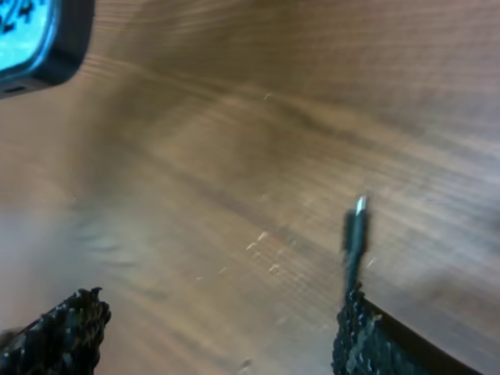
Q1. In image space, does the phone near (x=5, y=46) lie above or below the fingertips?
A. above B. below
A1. A.

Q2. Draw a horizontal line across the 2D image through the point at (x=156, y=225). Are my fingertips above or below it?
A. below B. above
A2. A.

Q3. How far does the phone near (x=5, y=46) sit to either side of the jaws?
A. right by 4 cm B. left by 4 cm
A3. B.

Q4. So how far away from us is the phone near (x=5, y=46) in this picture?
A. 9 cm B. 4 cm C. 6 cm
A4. C.

